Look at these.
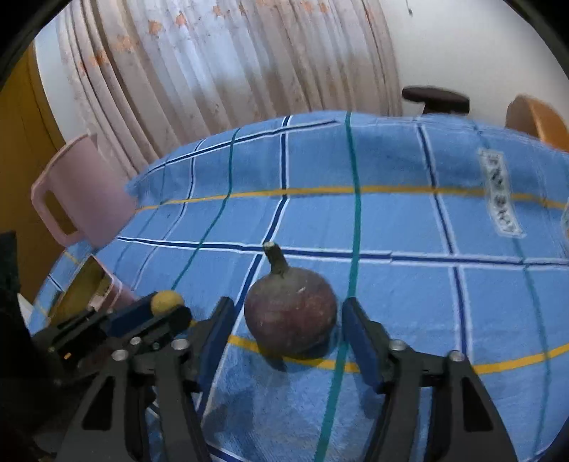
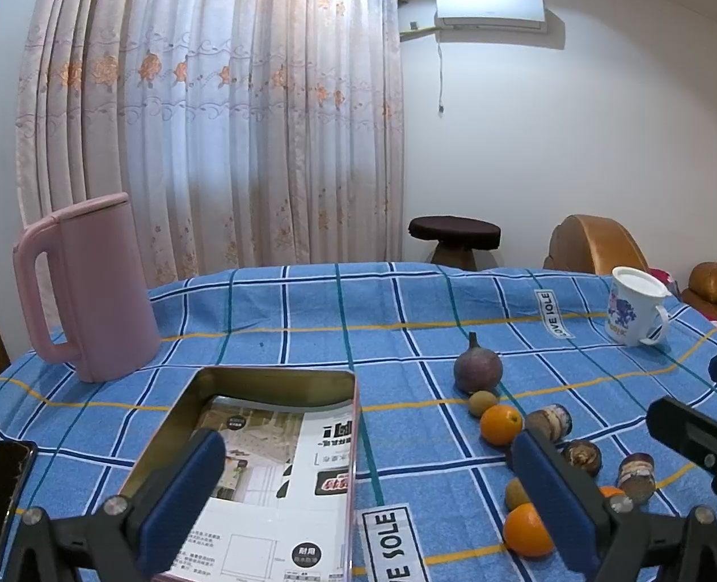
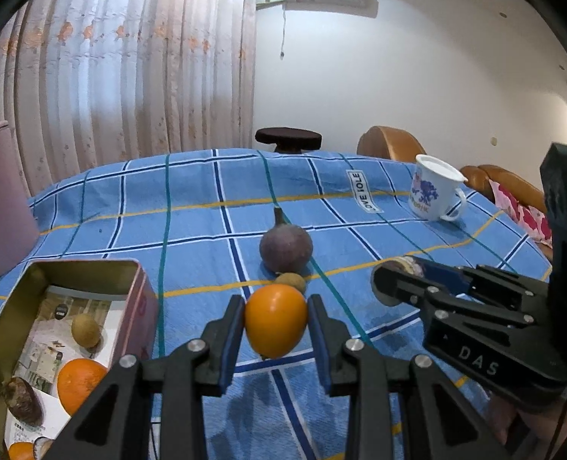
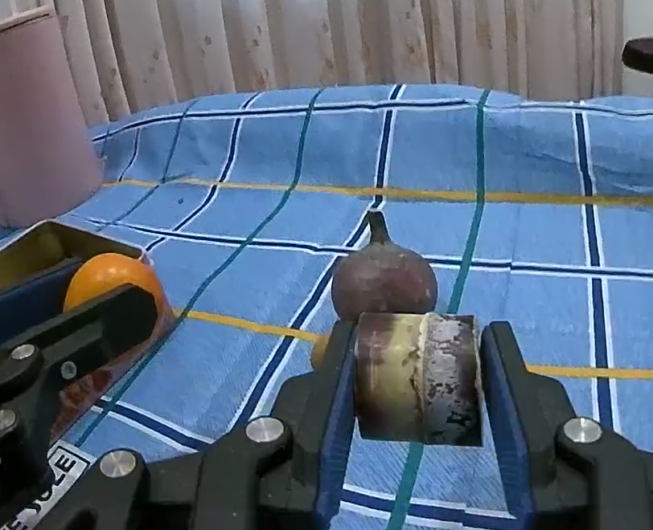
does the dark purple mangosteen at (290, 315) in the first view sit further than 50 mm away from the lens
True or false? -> True
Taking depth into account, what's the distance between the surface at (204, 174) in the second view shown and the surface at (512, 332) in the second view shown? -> 1150 mm
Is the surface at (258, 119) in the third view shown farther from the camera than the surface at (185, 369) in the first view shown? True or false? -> True
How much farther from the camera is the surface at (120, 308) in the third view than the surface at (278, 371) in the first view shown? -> 42 mm
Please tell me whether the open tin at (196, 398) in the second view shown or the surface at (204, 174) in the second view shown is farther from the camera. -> The surface at (204, 174) in the second view shown
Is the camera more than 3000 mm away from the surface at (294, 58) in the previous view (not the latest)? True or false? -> False
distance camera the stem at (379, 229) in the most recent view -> 238 mm
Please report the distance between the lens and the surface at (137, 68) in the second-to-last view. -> 818 mm
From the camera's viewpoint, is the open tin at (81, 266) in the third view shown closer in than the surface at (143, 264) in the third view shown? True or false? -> True
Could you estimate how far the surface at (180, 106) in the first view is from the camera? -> 755 mm
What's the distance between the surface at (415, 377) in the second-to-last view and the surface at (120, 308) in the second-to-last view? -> 209 mm
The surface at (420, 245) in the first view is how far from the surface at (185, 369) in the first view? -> 163 mm
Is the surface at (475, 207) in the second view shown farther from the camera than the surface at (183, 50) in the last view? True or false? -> True
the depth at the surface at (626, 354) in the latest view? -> 192 mm
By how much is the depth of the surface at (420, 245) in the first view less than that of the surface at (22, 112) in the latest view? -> 274 mm
